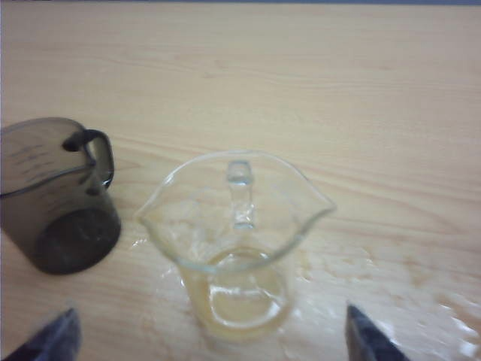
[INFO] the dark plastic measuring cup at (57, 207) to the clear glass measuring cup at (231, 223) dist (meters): 0.088
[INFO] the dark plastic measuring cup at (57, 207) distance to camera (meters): 0.148
